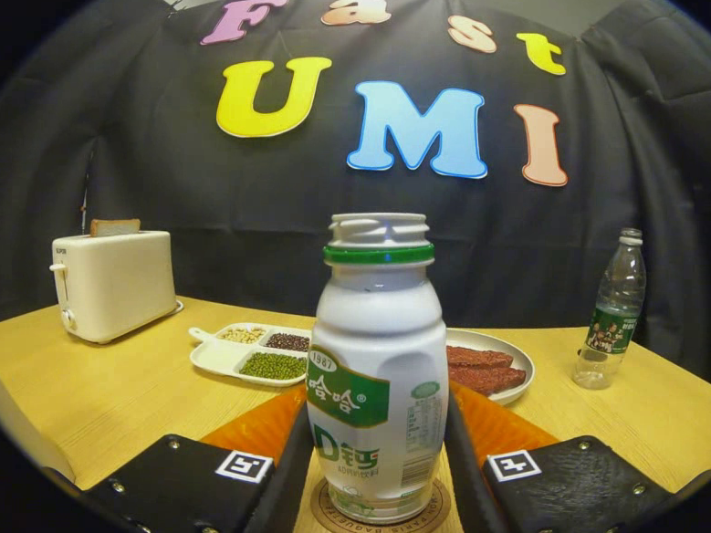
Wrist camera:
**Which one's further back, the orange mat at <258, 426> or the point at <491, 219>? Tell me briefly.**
The point at <491, 219>.

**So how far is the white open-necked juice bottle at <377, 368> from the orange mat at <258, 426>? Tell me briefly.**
Just about 5.8 centimetres.

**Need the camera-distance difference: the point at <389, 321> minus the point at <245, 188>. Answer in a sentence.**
My estimate is -59.1 centimetres.

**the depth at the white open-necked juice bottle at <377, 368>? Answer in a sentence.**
It's about 8.7 centimetres away.

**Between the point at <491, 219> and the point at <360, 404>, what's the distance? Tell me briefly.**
66.1 centimetres

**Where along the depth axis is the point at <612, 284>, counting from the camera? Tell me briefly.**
Approximately 24.6 centimetres.

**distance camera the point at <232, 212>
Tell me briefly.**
Around 69.4 centimetres.

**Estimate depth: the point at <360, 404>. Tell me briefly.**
8.9 centimetres, roughly.

